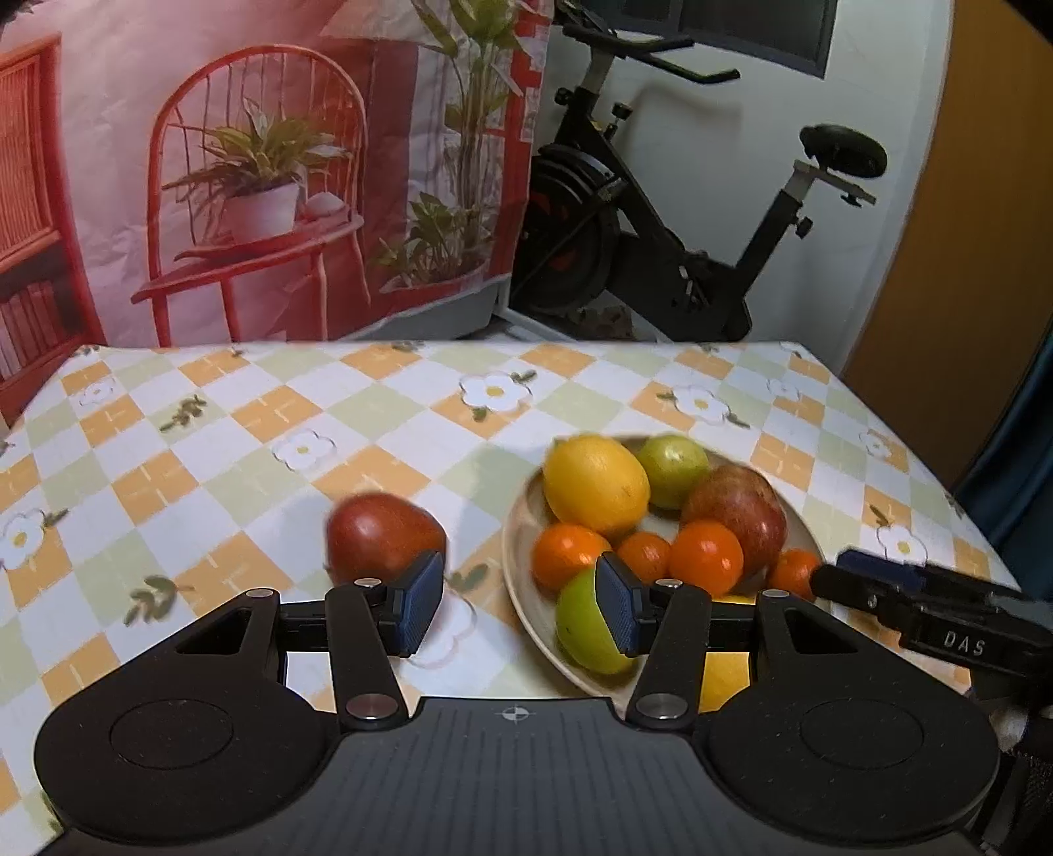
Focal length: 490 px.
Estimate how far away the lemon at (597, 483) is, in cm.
26.2
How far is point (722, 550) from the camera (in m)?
0.205
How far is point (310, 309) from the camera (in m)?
0.851
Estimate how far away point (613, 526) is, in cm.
25.2
